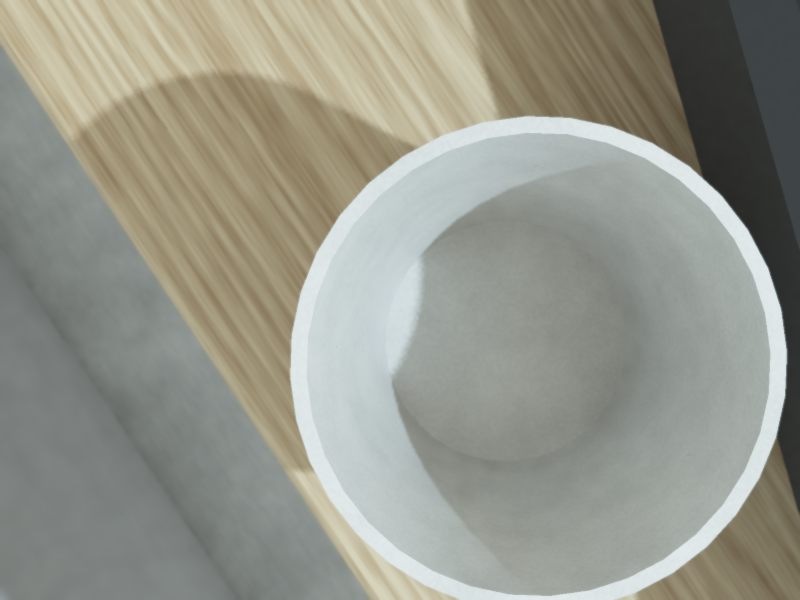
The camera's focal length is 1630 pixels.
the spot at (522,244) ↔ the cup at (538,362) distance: 1.1 inches.
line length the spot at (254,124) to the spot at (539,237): 2.9 inches.
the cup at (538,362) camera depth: 15.5 inches.
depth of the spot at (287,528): 50.5 inches.
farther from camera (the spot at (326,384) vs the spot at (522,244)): The spot at (522,244).
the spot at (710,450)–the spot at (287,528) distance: 38.8 inches.
